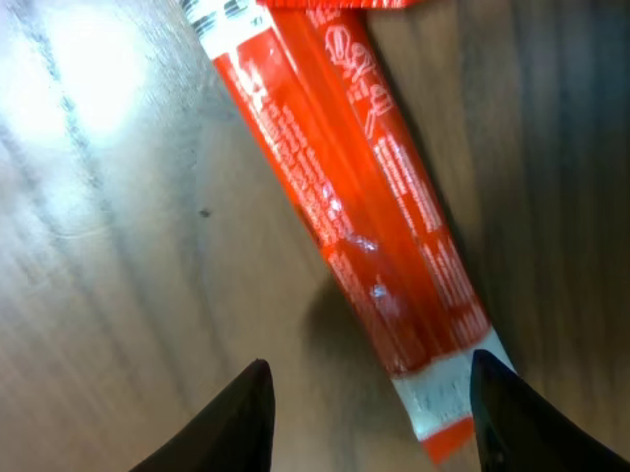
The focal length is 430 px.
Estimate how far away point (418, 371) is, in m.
0.11
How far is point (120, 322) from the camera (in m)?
0.11
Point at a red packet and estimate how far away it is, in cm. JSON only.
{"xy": [295, 65], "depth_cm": 8.4}
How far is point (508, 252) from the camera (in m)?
0.11
